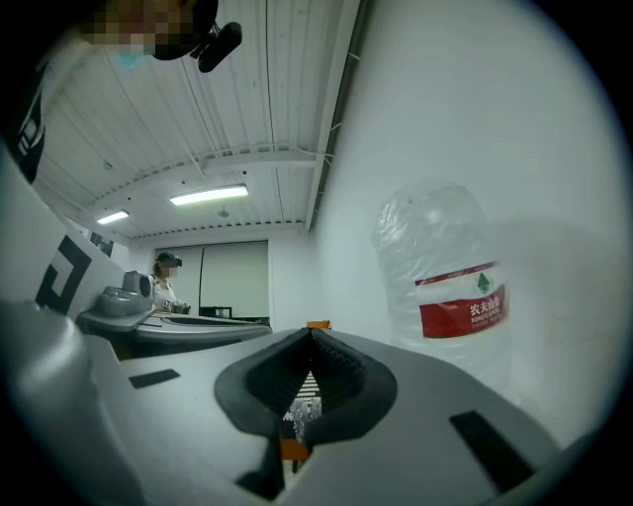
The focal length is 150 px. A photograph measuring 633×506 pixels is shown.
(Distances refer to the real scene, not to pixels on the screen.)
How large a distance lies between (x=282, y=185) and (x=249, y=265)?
1955mm

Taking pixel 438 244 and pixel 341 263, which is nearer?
pixel 438 244

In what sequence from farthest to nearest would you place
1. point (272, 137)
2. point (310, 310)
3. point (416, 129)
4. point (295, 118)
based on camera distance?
point (310, 310) → point (272, 137) → point (295, 118) → point (416, 129)

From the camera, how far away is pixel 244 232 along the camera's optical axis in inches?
130.21

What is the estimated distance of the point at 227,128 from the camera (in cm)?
120.7

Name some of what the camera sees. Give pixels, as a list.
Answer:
- red-and-white label (464,308)

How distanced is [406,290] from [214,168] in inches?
86.71

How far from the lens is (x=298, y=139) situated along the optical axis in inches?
58.98

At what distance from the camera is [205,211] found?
2.576 m

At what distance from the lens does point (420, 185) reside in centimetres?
23.3

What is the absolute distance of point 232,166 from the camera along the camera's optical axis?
5.030 feet

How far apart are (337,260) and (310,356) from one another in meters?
1.687

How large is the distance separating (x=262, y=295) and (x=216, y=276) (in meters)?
1.250

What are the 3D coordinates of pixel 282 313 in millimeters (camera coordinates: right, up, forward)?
(-655, -1200, 2871)

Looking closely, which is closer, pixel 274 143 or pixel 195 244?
pixel 274 143

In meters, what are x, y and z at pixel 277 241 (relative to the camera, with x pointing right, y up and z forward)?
(-0.840, 0.294, 3.294)

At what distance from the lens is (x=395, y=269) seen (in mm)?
276

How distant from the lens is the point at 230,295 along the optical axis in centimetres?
303.2
